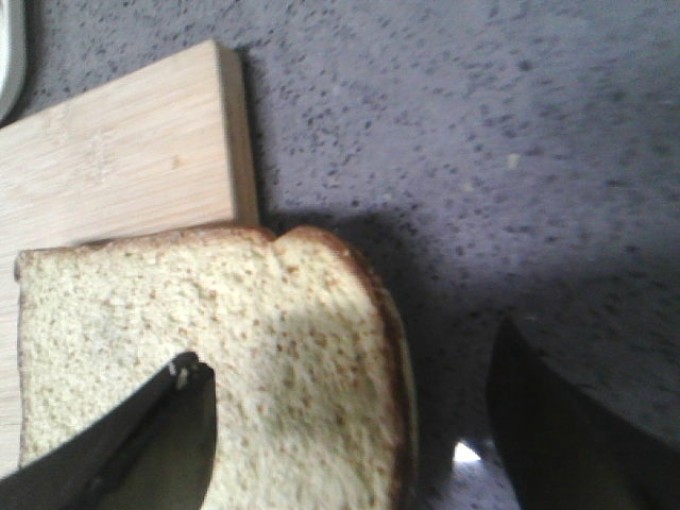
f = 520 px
Find the depth of the bread.
Relative to the camera, the bread sits at a depth of 0.150 m.
What's the range from the camera to the wooden cutting board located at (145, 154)?
In camera coordinates, the wooden cutting board has a depth of 0.203 m.
how much to nudge the hand left or right for the wooden cutting board
The arm's lateral step to align the jaws with the wooden cutting board is 0.078 m to the left.
The bread is on the left or the right of the end effector?
Horizontally, the bread is offset from the gripper to the left.
